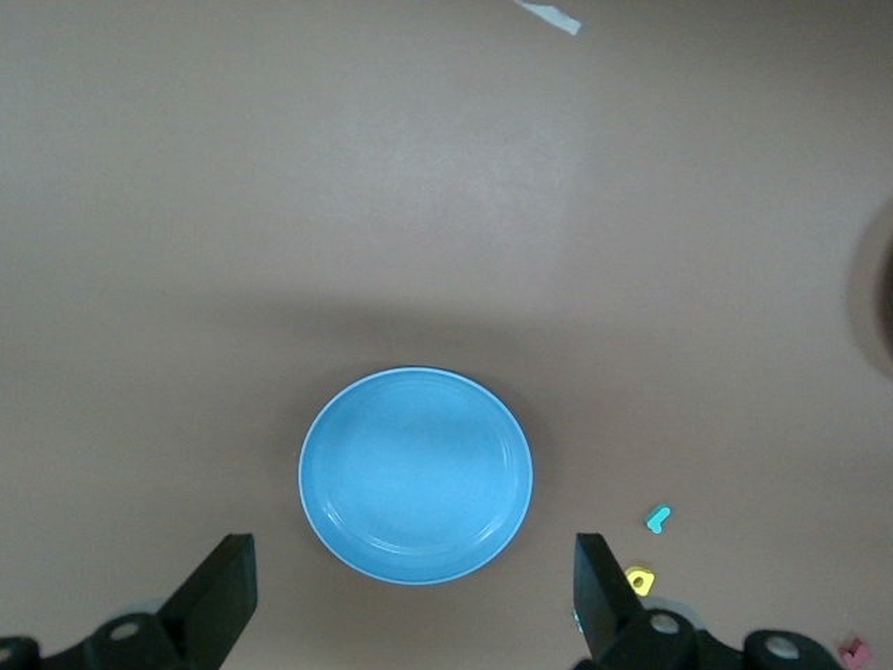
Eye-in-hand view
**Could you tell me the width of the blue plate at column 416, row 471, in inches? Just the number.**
7.8

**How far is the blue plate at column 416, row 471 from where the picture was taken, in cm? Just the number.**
47.9

